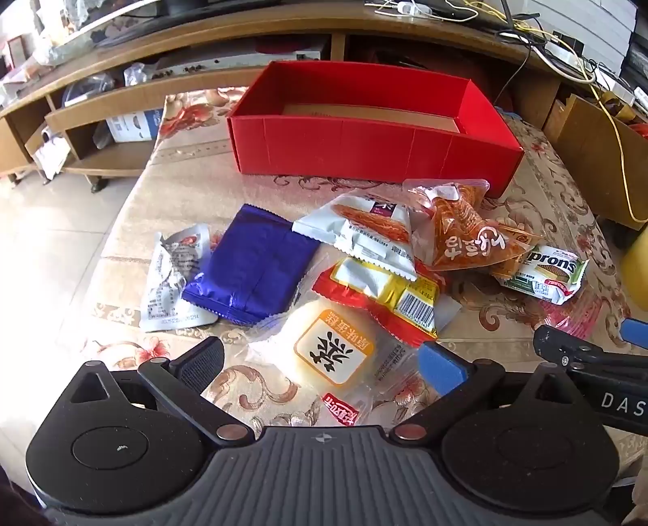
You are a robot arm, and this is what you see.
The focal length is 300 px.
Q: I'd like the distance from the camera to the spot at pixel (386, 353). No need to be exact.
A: Looks like 0.16 metres.
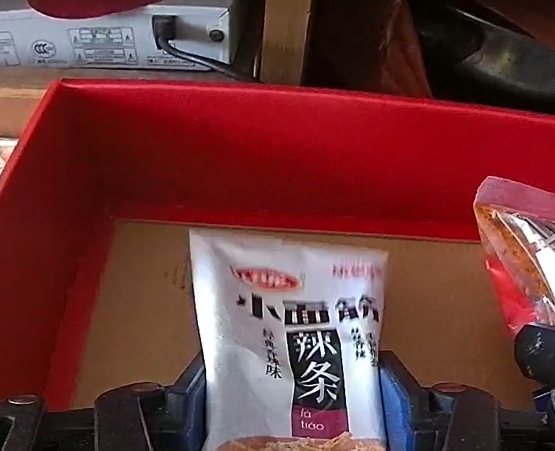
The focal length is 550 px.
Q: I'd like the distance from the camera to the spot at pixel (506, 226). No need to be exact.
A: Looks like 0.17 metres.
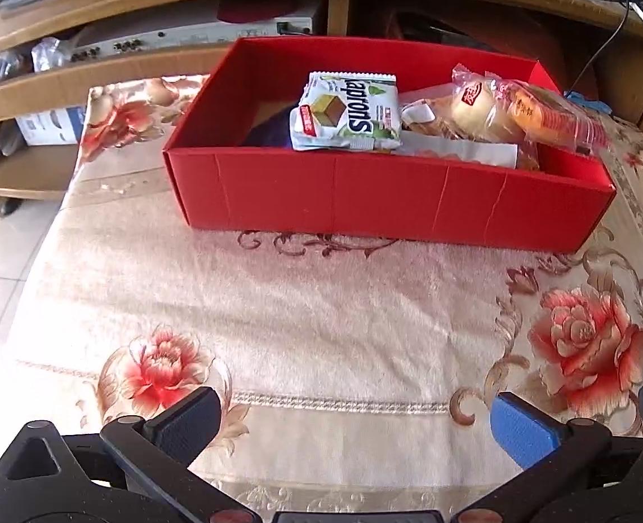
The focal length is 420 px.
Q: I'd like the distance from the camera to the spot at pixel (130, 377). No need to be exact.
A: Looks like 0.22 metres.
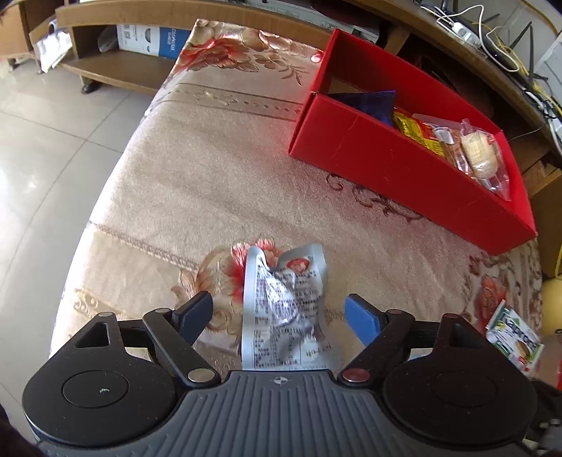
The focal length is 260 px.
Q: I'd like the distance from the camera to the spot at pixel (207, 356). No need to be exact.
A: Looks like 0.14 metres.
